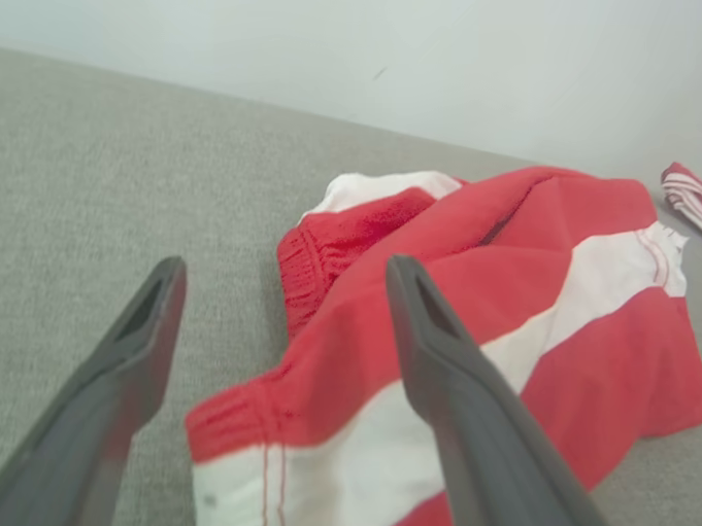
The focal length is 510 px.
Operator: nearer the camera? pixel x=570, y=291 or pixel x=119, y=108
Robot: Looks like pixel x=570, y=291.
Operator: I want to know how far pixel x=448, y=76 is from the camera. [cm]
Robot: 59.5 cm from the camera.
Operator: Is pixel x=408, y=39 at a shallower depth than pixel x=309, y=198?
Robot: no
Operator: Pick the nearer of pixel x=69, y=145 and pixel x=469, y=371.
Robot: Pixel x=469, y=371, it seems.
